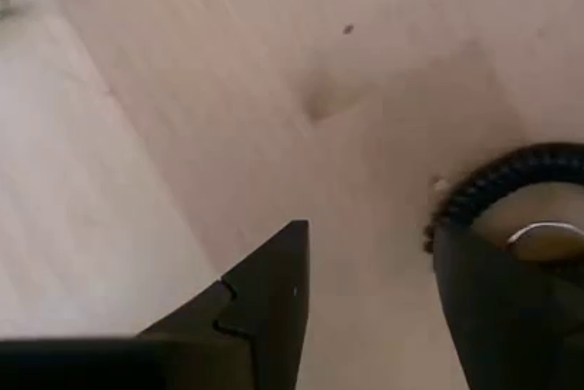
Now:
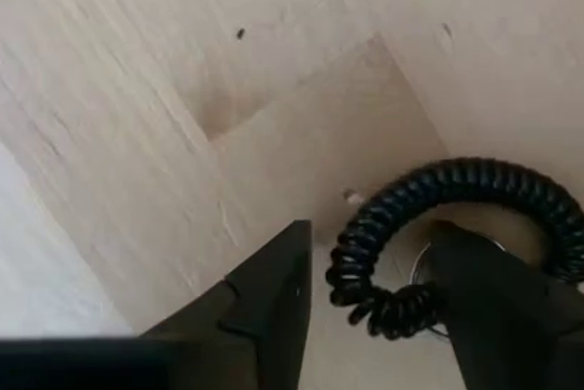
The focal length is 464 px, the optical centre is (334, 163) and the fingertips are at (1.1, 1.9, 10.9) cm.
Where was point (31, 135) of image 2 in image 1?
[151, 112]
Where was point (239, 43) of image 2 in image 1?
[346, 38]
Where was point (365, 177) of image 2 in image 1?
[455, 160]
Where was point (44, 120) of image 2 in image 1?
[163, 99]
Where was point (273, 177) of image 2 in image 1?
[367, 159]
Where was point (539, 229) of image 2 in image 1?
out of view
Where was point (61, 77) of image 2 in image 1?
[182, 61]
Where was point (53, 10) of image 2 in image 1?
[180, 1]
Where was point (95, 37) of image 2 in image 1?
[217, 27]
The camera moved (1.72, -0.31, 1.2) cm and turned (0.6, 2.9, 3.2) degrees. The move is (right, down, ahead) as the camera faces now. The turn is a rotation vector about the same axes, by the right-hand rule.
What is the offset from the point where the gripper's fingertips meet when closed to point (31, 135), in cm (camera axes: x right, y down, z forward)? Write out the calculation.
Same point in image 1: (151, 112)
Lens distortion: small
Corrected for the turn = (151, 112) rotated by (-0.6, -2.9, -3.2) degrees = (121, 127)
Parallax in x = 121 - 31 = 90 px
Pixels from centre = 121 - 334 = -213 px
Depth = (focal length * move right - pixels from centre * move ahead) / parallax = (464 * 1.72 - (-213) * 1.2) / 90 = (798.08 - (-255.6)) / 90 = 1053.68 / 90 = 11.7 cm
Right of the camera = (x - centre x) * depth / focal length = (31 - 334) * 11.7 / 464 = -7.6 cm
Down from the camera = (y - centre y) * depth / focal length = (135 - 163) * 11.7 / 464 = -0.7 cm
Offset = (right, down, depth) - fingertips = (-7.6, -0.7, 11.7) - (1.1, 1.9, 10.9) = (-8.7, -2.6, 0.8) cm
Would the fingertips close on that exact spot? no
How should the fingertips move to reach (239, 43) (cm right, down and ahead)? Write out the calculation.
Same point in image 1: (346, 38)
Lens distortion: small
Corrected for the turn = (346, 38) rotated by (-0.6, -2.9, -3.2) degrees = (316, 43)
Parallax in x = 316 - 239 = 77 px
Pixels from centre = 316 - 334 = -18 px
Depth = (focal length * move right - pixels from centre * move ahead) / parallax = (464 * 1.72 - (-18) * 1.2) / 77 = (798.08 - (-21.6)) / 77 = 819.68 / 77 = 10.6 cm
Right of the camera = (x - centre x) * depth / focal length = (239 - 334) * 10.6 / 464 = -2.2 cm
Down from the camera = (y - centre y) * depth / focal length = (43 - 163) * 10.6 / 464 = -2.7 cm
Offset = (right, down, depth) - fingertips = (-2.2, -2.7, 10.6) - (1.1, 1.9, 10.9) = (-3.3, -4.6, -0.3) cm
Would the fingertips close on that exact spot? no
